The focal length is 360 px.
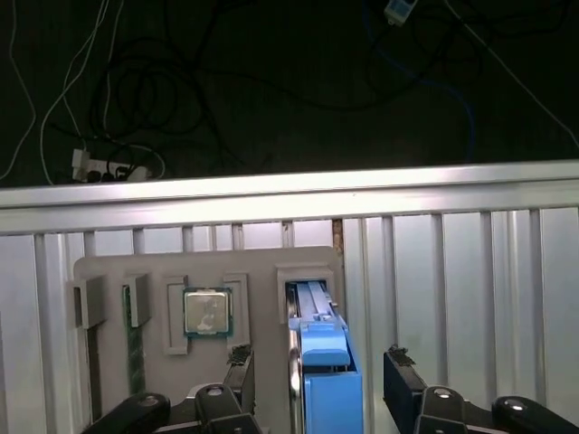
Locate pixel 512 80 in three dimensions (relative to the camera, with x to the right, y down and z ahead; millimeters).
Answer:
(682, -433, 1082)

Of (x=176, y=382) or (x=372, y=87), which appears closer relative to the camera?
(x=176, y=382)

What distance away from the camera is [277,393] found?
0.900 feet

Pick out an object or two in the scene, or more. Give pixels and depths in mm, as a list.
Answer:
- white power strip [111, 166]: 1089 mm
- disk [324, 372]: 128 mm
- grey fixture plate [271, 262]: 274 mm
- green memory stick [137, 339]: 265 mm
- processor chip [207, 312]: 262 mm

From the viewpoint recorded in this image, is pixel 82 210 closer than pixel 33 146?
Yes

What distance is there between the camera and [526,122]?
3.567 ft

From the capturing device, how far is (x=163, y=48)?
108.5 cm

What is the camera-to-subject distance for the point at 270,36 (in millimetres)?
1072

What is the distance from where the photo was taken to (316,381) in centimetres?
12.6

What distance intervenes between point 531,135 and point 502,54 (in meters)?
0.261

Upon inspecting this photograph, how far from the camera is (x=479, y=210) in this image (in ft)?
0.922

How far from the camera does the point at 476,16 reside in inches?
42.14

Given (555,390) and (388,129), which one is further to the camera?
(388,129)

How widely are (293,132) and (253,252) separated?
86.1 cm

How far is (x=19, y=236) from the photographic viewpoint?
0.917ft

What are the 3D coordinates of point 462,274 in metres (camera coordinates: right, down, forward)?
(0.137, 0.042, 0.282)

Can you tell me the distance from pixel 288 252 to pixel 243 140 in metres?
0.867

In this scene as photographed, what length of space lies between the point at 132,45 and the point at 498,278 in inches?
46.87
